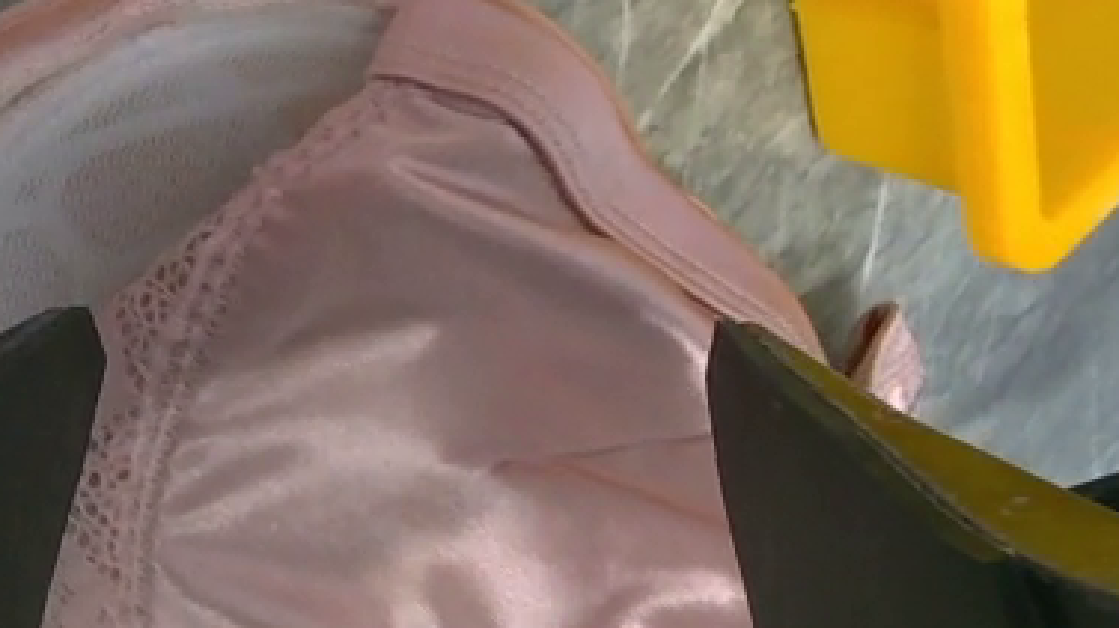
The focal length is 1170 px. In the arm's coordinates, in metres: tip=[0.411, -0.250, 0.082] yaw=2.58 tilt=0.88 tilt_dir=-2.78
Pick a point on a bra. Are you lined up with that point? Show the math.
Bra: at (400, 626)
Going straight down, the gripper lands at: (303, 294)
Error right in the picture ~ 0.019 m
Error up in the picture ~ -0.062 m
Picture right, in the arm's axes = (cos(yaw), sin(yaw)) = (cos(2.58), sin(2.58)) = (-0.846, 0.533)
Picture up, in the arm's axes = (-sin(yaw), cos(yaw)) = (-0.533, -0.846)
Move = error right * picture right + error up * picture up = 0.019 * (-0.846, 0.533) + (-0.062) * (-0.533, -0.846) = (0.017, 0.063) m
New position = tip + move = (0.411, -0.250) + (0.017, 0.063) = (0.428, -0.187) m
Length of the move = sqrt(0.017**2 + 0.063**2) = 0.065 m
Lined up (within 0.02 m)? 0.065 >= 0.02, so no
